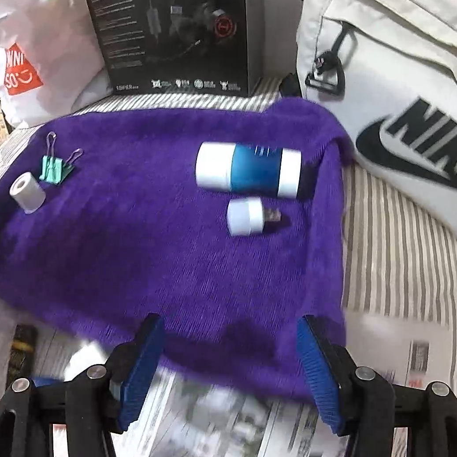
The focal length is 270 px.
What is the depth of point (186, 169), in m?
0.23
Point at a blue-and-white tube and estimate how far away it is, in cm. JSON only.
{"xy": [248, 170], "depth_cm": 18.3}
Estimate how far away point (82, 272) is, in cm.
18.2
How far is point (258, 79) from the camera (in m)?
0.32
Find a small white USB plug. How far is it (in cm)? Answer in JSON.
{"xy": [248, 215], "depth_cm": 17.3}
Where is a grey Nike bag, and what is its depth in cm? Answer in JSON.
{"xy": [433, 126], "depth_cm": 13.9}
